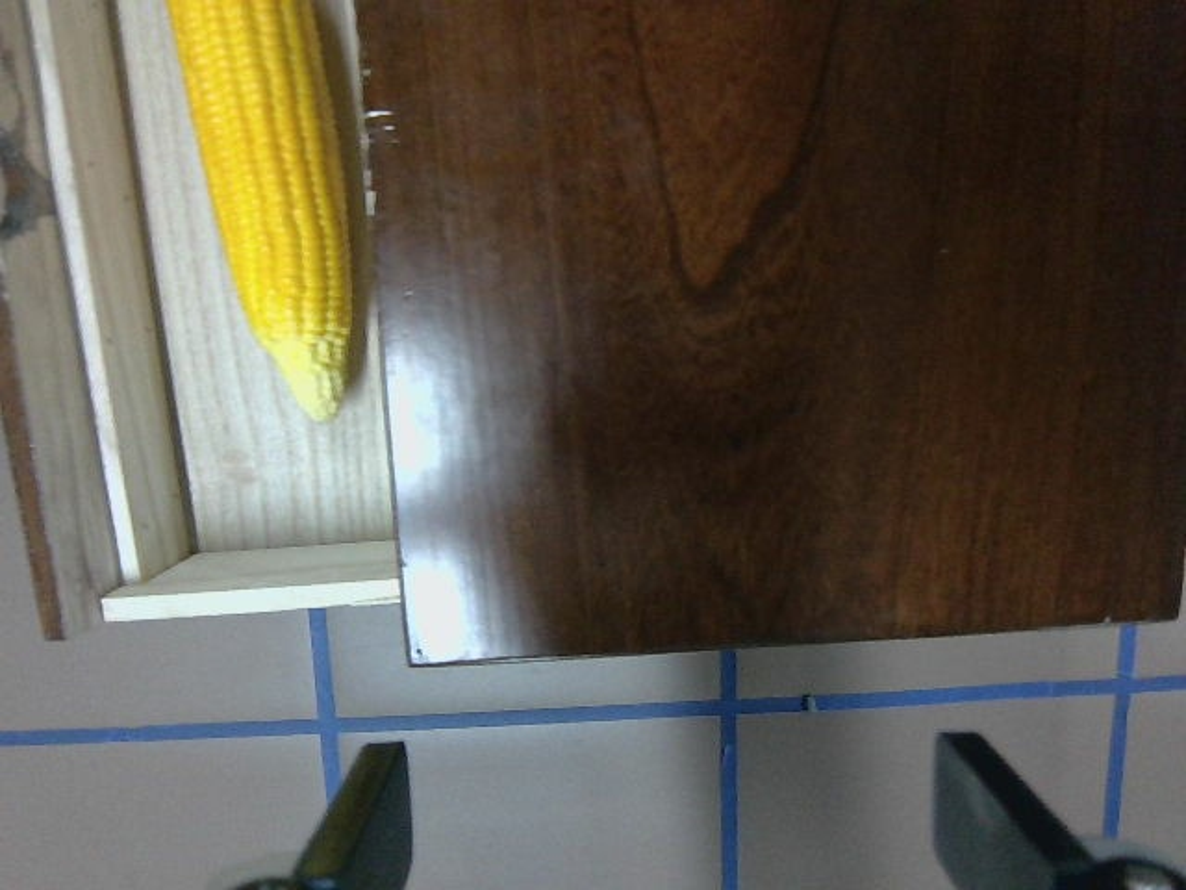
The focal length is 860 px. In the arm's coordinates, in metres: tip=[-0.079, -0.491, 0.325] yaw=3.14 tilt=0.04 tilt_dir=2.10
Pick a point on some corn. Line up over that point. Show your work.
Corn: pixel (262, 110)
Going straight down, the gripper lands at: (631, 570)
Error right in the image ≈ -0.124 m
Error up in the image ≈ 0.157 m
Image right, in the arm's axes = (cos(yaw), sin(yaw)) = (cos(3.14), sin(3.14)) = (-1.000, 0.002)
Image up, in the arm's axes = (-sin(yaw), cos(yaw)) = (-0.002, -1.000)
Move = error right × image right + error up × image up = -0.124 × (-1.000, 0.002) + 0.157 × (-0.002, -1.000) = (0.124, -0.157) m
Target = tip + move = (-0.079, -0.491) + (0.124, -0.157) = (0.045, -0.648) m
Distance to move = √(0.124² + (-0.157)²) = 0.200 m
Lined up already (within 0.02 m)? 0.200 ≥ 0.02, so no
